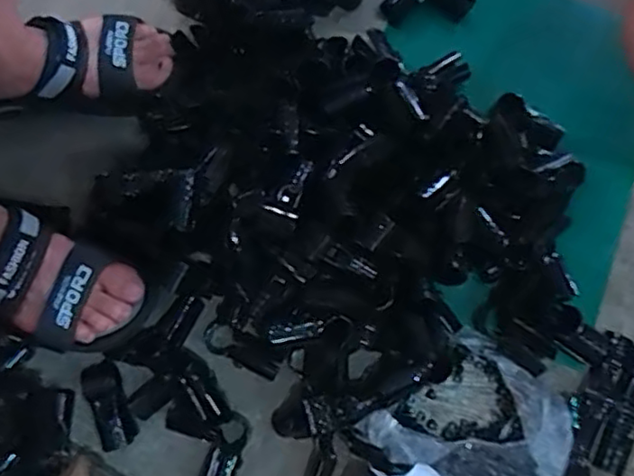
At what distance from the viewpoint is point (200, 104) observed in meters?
0.694

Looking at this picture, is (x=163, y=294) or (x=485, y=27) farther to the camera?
(x=485, y=27)

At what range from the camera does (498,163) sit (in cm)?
64.0

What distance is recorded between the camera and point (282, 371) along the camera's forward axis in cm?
69.1

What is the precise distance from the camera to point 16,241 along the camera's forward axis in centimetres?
63.6

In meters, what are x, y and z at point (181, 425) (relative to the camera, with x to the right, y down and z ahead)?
(-0.134, 0.185, 0.662)

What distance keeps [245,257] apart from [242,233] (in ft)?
0.082

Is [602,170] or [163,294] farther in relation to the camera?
[602,170]

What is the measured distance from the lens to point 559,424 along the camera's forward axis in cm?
65.3

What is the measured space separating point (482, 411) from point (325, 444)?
0.548ft

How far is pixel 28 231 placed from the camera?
0.645 m

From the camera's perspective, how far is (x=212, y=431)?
0.658m

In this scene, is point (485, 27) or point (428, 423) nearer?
point (428, 423)

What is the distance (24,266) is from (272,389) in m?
0.274

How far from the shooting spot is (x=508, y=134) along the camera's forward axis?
65.7 cm

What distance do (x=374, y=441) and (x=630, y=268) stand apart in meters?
0.333

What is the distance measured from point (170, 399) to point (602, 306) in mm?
463

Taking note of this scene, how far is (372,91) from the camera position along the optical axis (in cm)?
61.8

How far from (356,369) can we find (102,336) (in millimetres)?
256

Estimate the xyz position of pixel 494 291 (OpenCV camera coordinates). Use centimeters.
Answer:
(18.6, 5.6, 69.0)

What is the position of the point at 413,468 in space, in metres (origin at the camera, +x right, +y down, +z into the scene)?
(0.089, 0.213, 0.619)
